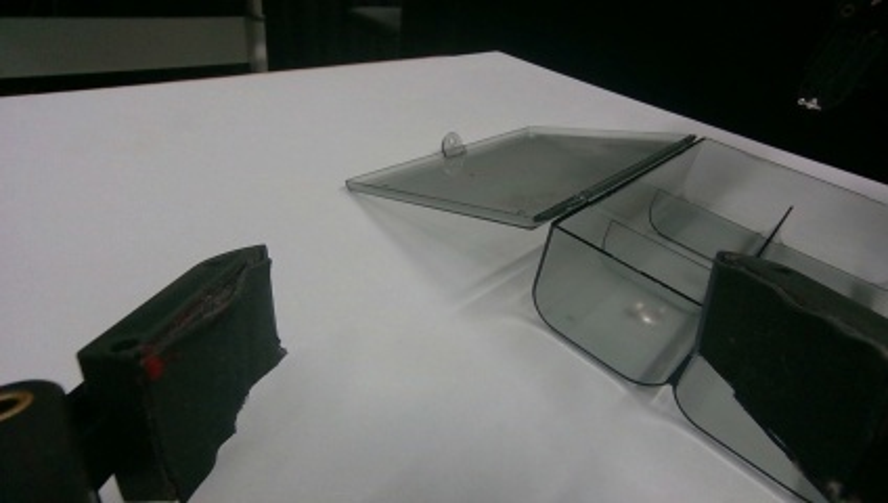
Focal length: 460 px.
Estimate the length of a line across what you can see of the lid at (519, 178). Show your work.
Real size: about 15.2 cm
Edge pixels: (357, 178), (635, 178)
Apparent size = 635 - 357 = 278 px
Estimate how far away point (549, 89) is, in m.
0.497
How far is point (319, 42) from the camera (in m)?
1.926
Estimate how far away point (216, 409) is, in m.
0.071
